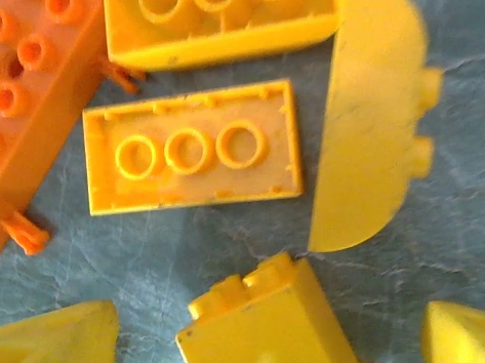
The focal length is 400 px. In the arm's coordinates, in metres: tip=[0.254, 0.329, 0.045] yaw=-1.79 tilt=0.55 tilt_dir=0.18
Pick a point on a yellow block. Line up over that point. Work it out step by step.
Yellow block: at (275, 348)
Where the gripper would land: (270, 320)
Offset right in the picture ≈ 0.002 m
Offset up in the picture ≈ -0.005 m
Picture right, in the arm's axes = (cos(yaw), sin(yaw)) = (cos(-1.79), sin(-1.79)) = (-0.217, -0.976)
Picture up, in the arm's axes = (-sin(yaw), cos(yaw)) = (0.976, -0.217)
Move = offset right × picture right + offset up × picture up = 0.002 × (-0.217, -0.976) + (-0.005) × (0.976, -0.217) = (-0.005, -0.001) m
Target = tip + move = (0.254, 0.329) + (-0.005, -0.001) = (0.249, 0.328) m
Length of the move = √((-0.005)² + (-0.001)²) = 0.005 m
Already lined up (within 0.02 m)? 0.005 < 0.02, so yes
